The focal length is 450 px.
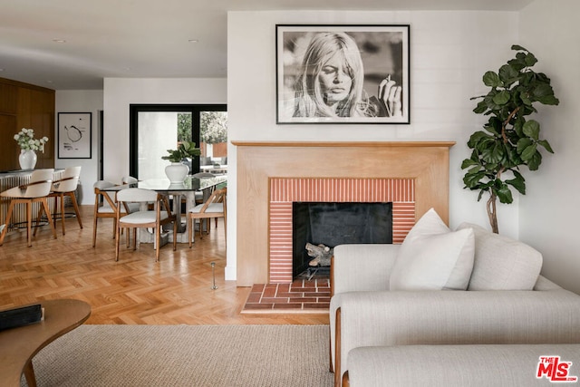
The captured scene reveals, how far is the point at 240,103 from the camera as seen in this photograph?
4035mm

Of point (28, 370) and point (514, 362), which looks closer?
point (514, 362)

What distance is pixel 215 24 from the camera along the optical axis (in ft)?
15.0

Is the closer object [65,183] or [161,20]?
[161,20]

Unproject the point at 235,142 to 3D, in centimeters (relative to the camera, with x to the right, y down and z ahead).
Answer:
(-47, -44, 390)

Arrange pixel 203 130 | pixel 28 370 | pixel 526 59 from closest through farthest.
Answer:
1. pixel 28 370
2. pixel 526 59
3. pixel 203 130

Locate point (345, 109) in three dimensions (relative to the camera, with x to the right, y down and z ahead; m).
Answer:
(0.49, -0.74, 3.98)

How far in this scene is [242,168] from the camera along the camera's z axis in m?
3.94

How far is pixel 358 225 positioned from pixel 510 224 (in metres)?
1.36

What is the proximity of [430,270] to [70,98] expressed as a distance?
9.41 meters

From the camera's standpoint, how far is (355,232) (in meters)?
4.20

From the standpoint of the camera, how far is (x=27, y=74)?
749 cm

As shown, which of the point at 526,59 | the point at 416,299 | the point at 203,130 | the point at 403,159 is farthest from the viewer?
the point at 203,130

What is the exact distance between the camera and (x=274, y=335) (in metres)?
2.83

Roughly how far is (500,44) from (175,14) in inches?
117

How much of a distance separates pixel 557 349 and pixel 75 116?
9904 mm

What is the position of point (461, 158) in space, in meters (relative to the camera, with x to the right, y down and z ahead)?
(1.54, -0.32, 4.05)

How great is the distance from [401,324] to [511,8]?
354 centimetres

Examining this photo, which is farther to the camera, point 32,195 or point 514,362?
point 32,195

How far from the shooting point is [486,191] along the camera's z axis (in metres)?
3.98

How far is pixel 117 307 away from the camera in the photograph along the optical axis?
11.0 feet

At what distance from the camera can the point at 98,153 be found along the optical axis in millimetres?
9461

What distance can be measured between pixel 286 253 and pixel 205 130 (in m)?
4.70
